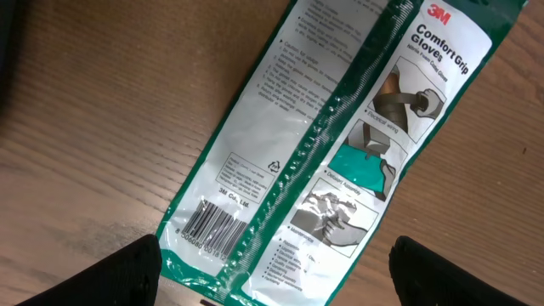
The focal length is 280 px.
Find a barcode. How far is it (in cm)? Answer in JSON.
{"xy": [212, 230], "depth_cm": 19.1}
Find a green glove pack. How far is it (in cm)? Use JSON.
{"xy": [369, 65], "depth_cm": 17.8}
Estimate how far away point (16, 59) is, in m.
0.17
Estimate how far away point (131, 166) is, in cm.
19.2
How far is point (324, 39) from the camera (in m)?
0.18
